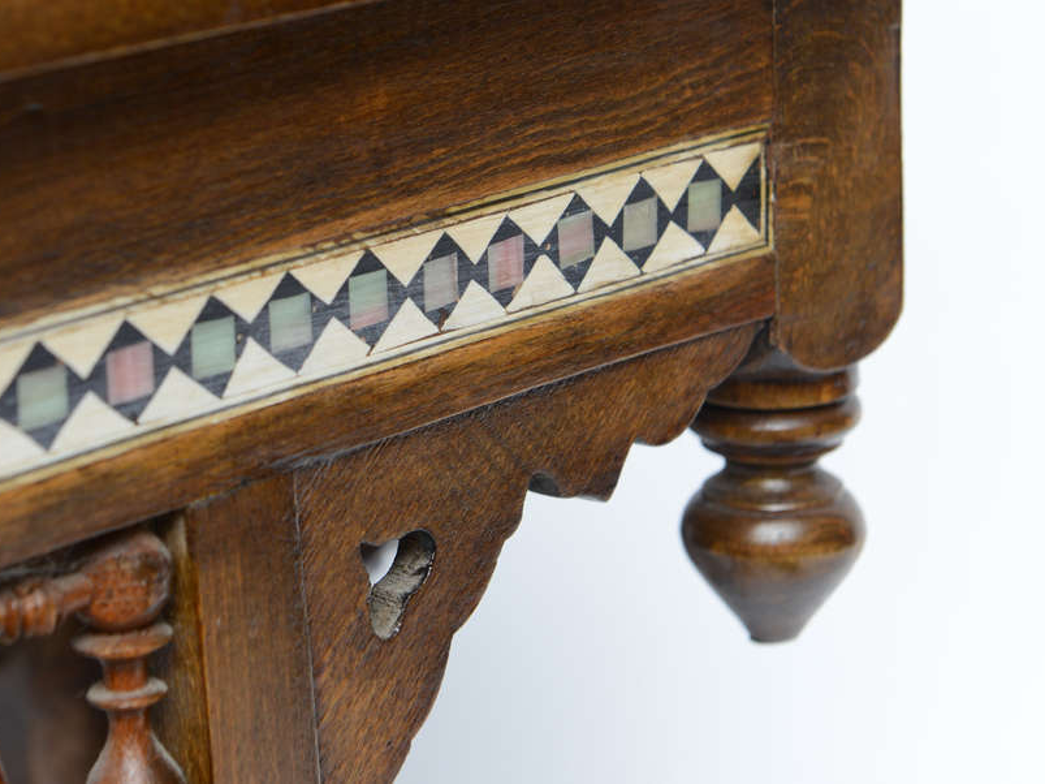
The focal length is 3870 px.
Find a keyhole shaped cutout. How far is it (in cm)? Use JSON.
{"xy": [396, 577], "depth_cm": 60.5}
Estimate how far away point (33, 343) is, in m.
0.541
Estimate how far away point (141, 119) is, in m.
0.546
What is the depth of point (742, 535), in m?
0.684
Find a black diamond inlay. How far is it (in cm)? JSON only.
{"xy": [289, 323], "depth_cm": 56.8}
